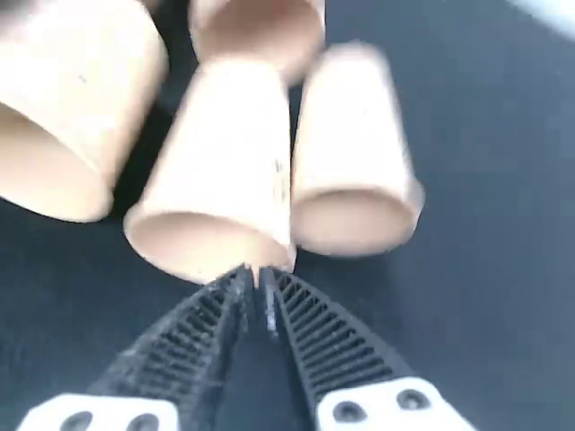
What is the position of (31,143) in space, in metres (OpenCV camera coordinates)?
(-0.120, -0.033, 0.184)

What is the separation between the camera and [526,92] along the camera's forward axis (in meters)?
0.41

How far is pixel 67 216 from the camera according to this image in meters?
0.19

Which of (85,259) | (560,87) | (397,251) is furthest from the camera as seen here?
(560,87)

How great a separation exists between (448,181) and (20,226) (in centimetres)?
29.3

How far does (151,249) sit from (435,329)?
0.20 m

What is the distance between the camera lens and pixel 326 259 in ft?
0.85

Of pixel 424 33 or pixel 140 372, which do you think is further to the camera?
pixel 424 33

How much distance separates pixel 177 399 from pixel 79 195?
140 millimetres

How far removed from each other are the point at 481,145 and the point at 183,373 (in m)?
0.34

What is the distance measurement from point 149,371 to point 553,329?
13.57 inches

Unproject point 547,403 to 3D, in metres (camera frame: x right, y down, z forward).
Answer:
(0.189, 0.142, 0.306)

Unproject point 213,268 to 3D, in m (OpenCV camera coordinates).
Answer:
(-0.043, 0.027, 0.206)

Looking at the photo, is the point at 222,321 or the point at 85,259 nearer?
the point at 222,321

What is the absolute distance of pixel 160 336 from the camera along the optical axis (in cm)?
9.6

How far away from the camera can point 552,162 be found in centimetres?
38.6

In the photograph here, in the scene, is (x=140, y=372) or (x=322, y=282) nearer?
(x=140, y=372)

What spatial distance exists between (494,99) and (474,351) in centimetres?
23.3

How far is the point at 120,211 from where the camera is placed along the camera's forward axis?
0.21 meters

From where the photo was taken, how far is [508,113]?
0.39 m

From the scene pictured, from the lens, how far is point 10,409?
165mm

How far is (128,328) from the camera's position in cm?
19.9

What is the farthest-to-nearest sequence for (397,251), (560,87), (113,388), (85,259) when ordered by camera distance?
(560,87), (397,251), (85,259), (113,388)
